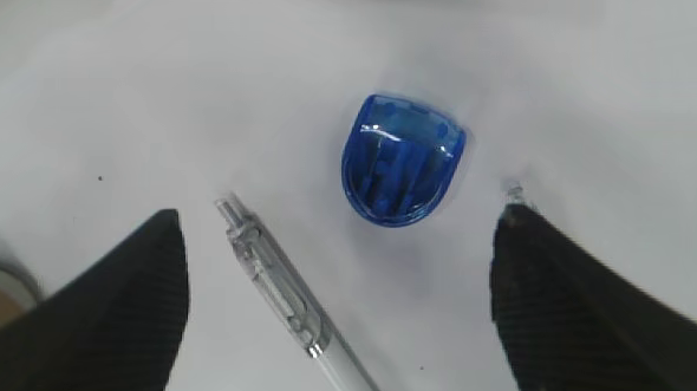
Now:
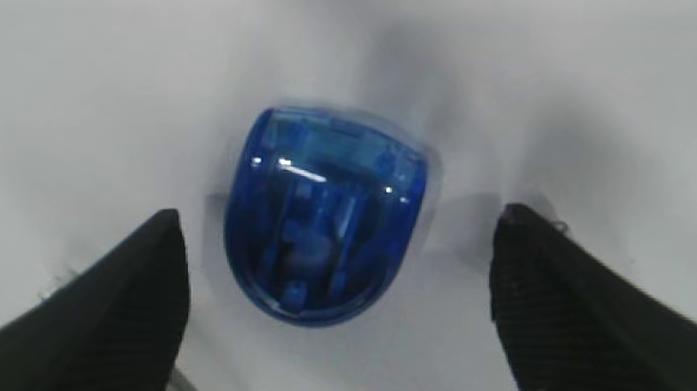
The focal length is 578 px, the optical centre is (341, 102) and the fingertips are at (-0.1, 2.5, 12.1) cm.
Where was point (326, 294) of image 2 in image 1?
[400, 207]
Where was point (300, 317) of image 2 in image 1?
[383, 219]
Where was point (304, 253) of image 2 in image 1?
[388, 181]
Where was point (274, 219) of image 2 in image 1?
[370, 160]
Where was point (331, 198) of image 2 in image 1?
[406, 150]
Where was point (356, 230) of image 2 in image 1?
[419, 170]
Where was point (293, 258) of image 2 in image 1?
[381, 184]
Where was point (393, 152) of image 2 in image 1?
[446, 125]
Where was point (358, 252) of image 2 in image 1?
[420, 183]
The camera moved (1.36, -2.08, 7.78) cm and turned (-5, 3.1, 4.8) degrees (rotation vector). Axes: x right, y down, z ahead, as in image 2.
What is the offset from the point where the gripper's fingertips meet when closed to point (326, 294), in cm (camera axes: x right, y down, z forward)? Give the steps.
Match in image 1: (400, 207)
Lens distortion: small
With the camera's turn undone = (400, 207) rotated by (5, -3.1, -4.8) degrees = (374, 151)
Disparity in y = 151 − 294 = -143 px
Pixels from centre = 151 − 102 = 49 px
Depth = (focal length × move down − pixels from centre × move ahead) ÷ disparity = (578 × (-2.08) − 49 × 7.78) ÷ (-143) = (-1202.24 − 381.22) ÷ (-143) = -1583.46 ÷ (-143) = 11.1 cm
Right of the camera = (x − centre x) × depth ÷ focal length = (326 − 341) × 11.1 ÷ 578 = -0.3 cm
Down from the camera = (y − centre y) × depth ÷ focal length = (294 − 102) × 11.1 ÷ 578 = 3.7 cm
From the fingertips = (right, down, depth) − fingertips = (-0.3, 3.7, 11.1) − (-0.1, 2.5, 12.1) = (-0.2, 1.2, -1.0) cm
Would closing now pinch that exact spot? yes
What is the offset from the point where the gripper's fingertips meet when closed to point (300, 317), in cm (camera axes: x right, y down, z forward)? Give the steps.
Match in image 1: (383, 219)
Lens distortion: small
With the camera's turn undone = (383, 219) rotated by (5, -3.1, -4.8) degrees = (359, 165)
Disparity in y = 165 − 317 = -152 px
Pixels from centre = 165 − 102 = 63 px
Depth = (focal length × move down − pixels from centre × move ahead) ÷ disparity = (578 × (-2.08) − 63 × 7.78) ÷ (-152) = (-1202.24 − 490.14) ÷ (-152) = -1692.38 ÷ (-152) = 11.1 cm
Right of the camera = (x − centre x) × depth ÷ focal length = (300 − 341) × 11.1 ÷ 578 = -0.8 cm
Down from the camera = (y − centre y) × depth ÷ focal length = (317 − 102) × 11.1 ÷ 578 = 4.1 cm
From the fingertips = (right, down, depth) − fingertips = (-0.8, 4.1, 11.1) − (-0.1, 2.5, 12.1) = (-0.7, 1.6, -1.0) cm
Would closing now pinch that exact spot? maybe
